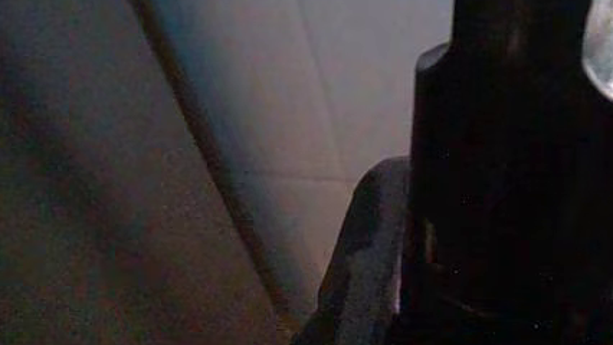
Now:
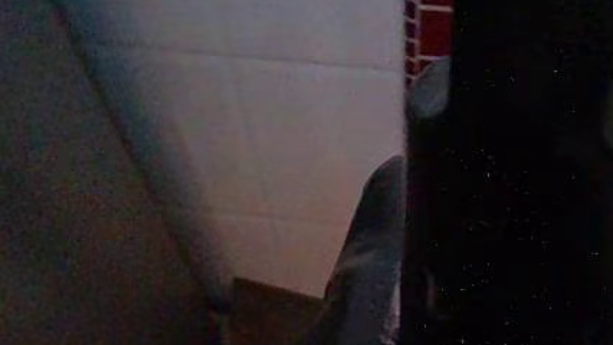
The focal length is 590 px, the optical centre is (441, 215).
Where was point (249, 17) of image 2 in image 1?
[362, 149]
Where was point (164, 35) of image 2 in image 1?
[295, 166]
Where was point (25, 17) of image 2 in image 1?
[176, 162]
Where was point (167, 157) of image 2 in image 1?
[299, 271]
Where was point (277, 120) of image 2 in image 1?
hidden
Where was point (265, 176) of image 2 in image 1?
hidden
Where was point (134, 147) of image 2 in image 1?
[273, 261]
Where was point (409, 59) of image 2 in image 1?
hidden
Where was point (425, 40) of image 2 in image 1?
hidden
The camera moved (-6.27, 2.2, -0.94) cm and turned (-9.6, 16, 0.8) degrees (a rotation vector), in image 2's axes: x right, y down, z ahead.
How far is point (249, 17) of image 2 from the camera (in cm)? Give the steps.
Match in image 1: (362, 149)
Lens distortion: small
Without the rotation = (362, 149) rotated by (9.6, -16, -0.8) degrees = (174, 38)
Disparity in x = 174 - 249 = -75 px
Pixels from centre = 174 - 441 = -267 px
Depth = (focal length · move right - pixels from centre · move ahead) / disparity = (590 · (-6.27) - (-267) · (-0.94)) / (-75) = (-3699.3 - 250.98) / (-75) = -3950.28 / (-75) = 52.7 cm
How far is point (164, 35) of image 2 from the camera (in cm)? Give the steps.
Match in image 1: (295, 166)
Lens distortion: small
Without the rotation = (295, 166) rotated by (9.6, -16, -0.8) degrees = (92, 55)
Disparity in x = 92 - 164 = -72 px
Pixels from centre = 92 - 441 = -349 px
Depth = (focal length · move right - pixels from centre · move ahead) / disparity = (590 · (-6.27) - (-349) · (-0.94)) / (-72) = (-3699.3 - 328.06) / (-72) = -4027.36 / (-72) = 55.9 cm
